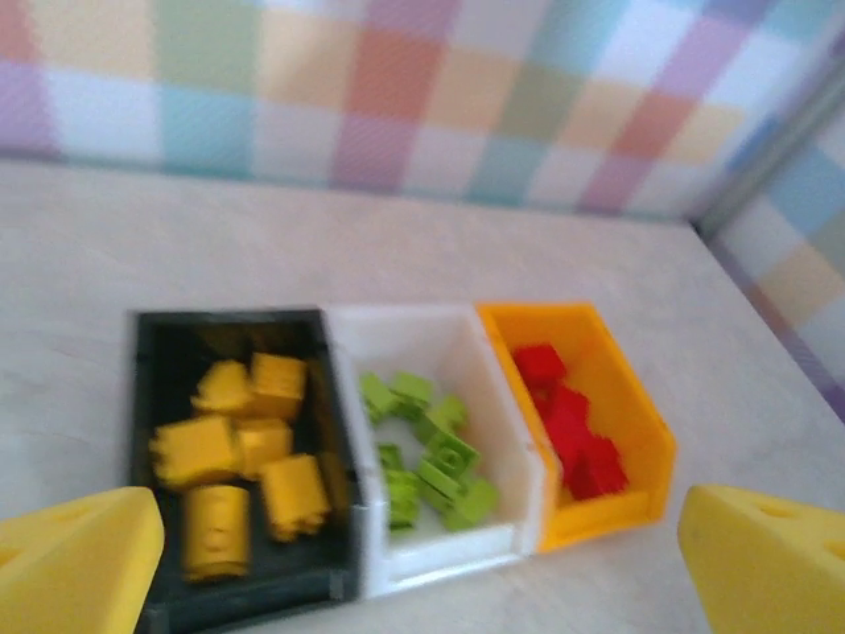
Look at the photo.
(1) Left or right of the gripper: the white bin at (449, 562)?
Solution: right
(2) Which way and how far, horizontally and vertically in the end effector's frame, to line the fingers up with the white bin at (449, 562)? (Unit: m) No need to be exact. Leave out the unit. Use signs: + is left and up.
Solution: [-0.02, -0.20]
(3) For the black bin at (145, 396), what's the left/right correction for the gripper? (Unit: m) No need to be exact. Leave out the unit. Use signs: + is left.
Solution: 0.15
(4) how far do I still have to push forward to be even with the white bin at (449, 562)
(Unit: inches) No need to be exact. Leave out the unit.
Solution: 6
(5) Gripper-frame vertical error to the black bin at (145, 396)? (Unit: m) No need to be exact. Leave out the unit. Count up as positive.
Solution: -0.09
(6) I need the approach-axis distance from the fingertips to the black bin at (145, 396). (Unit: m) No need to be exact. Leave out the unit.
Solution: 0.17
